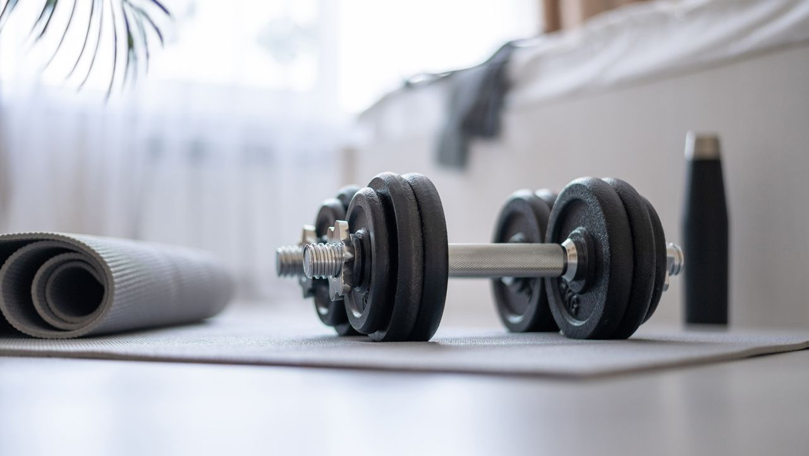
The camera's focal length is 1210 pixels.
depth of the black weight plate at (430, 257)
110 cm
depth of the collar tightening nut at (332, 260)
115 cm
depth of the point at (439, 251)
111 cm
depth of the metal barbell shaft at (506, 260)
122 cm
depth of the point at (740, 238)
167 cm
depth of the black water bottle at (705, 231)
161 cm
